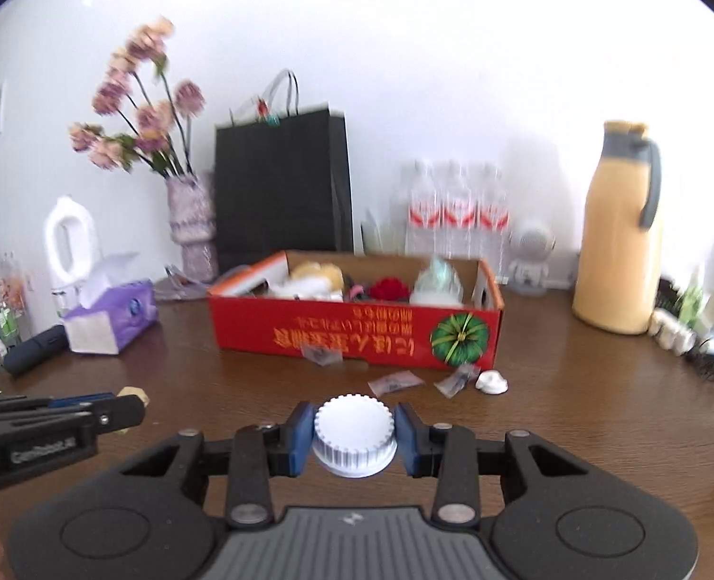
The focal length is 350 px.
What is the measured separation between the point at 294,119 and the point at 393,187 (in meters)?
0.226

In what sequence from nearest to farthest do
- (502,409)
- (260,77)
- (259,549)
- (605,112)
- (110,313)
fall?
(259,549), (502,409), (110,313), (605,112), (260,77)

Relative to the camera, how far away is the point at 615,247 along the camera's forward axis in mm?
393

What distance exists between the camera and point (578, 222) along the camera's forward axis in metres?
0.579

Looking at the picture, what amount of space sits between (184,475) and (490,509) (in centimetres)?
18.7

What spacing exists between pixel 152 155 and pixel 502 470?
78.8 centimetres

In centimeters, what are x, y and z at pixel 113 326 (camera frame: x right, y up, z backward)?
(-32.2, -4.0, -38.5)

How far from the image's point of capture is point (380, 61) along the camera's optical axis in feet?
1.909

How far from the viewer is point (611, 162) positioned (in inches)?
15.08

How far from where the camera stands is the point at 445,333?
330 millimetres

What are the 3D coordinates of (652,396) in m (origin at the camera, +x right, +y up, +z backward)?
(0.314, -0.101, -0.262)

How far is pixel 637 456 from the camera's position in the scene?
19.3 cm

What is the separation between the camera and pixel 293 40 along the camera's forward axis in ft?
1.970

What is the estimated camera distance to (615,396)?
273 mm

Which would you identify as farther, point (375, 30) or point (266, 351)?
point (375, 30)

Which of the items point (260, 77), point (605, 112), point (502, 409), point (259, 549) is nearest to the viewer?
point (259, 549)

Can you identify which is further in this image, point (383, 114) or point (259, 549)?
point (383, 114)

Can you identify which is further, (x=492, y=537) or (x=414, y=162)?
(x=414, y=162)

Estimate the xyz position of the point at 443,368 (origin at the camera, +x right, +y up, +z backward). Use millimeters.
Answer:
(88, -78, -343)

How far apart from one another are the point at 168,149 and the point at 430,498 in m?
0.706

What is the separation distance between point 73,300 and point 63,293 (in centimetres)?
2.4

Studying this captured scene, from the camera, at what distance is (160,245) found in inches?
32.78

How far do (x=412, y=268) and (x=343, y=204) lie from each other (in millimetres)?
192
